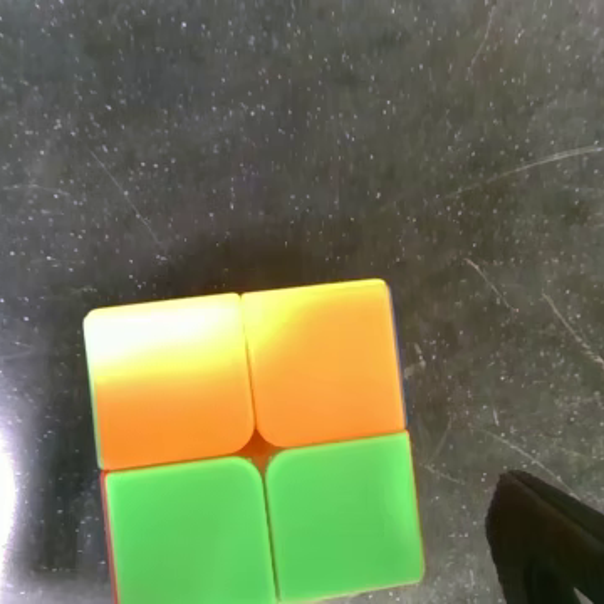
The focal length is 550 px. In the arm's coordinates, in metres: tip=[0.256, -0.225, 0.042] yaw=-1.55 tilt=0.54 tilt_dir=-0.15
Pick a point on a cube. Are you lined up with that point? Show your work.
Cube: pixel (338, 485)
Spot straight below the gripper: (229, 474)
Offset right in the picture: about 0.021 m
Offset up in the picture: about -0.002 m
Picture right, in the arm's axes = (cos(yaw), sin(yaw)) = (cos(-1.55), sin(-1.55)) = (0.021, -1.000)
Picture up, in the arm's axes = (-sin(yaw), cos(yaw)) = (1.000, 0.021)
Move = offset right * picture right + offset up * picture up = 0.021 * (0.021, -1.000) + (-0.002) * (1.000, 0.021) = (-0.002, -0.021) m
Target = tip + move = (0.256, -0.225) + (-0.002, -0.021) = (0.254, -0.246) m
Length of the move = sqrt((-0.002)^2 + (-0.021)^2) = 0.021 m
Lined up (within 0.02 m)? 0.021 >= 0.02, so no
